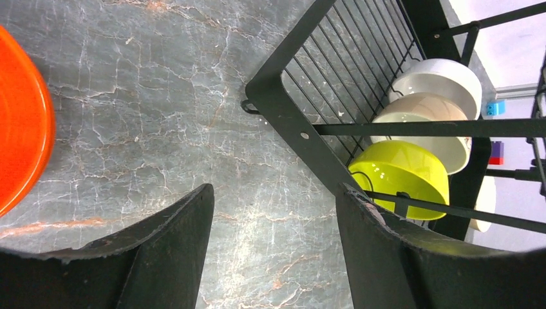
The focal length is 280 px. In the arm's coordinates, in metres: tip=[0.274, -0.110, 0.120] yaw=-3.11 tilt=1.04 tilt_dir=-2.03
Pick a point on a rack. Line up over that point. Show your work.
Rack: at (355, 42)
Going straight down, the gripper lands at: (192, 176)
Offset right in the picture ≈ 0.218 m
Offset up in the picture ≈ 0.161 m
Picture right, in the arm's axes = (cos(yaw), sin(yaw)) = (cos(-3.11), sin(-3.11)) = (-1.000, -0.032)
Picture up, in the arm's axes = (-sin(yaw), cos(yaw)) = (0.032, -1.000)
Move = offset right × picture right + offset up × picture up = 0.218 × (-1.000, -0.032) + 0.161 × (0.032, -1.000) = (-0.213, -0.168) m
Goal = tip + move = (0.274, -0.110) + (-0.213, -0.168) = (0.061, -0.278) m
Distance to move = √((-0.213)² + (-0.168)²) = 0.271 m
Lined up already (within 0.02 m)? 0.271 ≥ 0.02, so no
